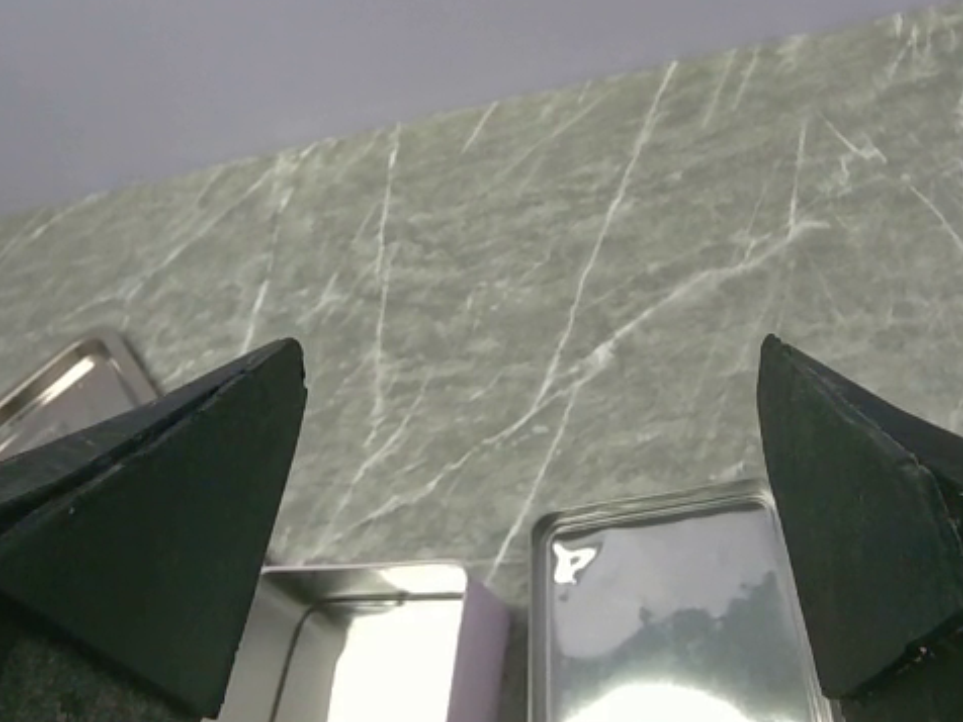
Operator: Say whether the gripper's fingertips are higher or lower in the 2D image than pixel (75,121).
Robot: lower
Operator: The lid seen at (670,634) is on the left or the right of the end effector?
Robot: right
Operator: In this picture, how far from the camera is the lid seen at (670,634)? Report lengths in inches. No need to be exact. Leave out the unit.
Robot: 13
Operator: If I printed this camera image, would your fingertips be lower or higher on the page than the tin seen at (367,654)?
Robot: higher
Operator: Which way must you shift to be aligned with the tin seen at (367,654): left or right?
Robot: left
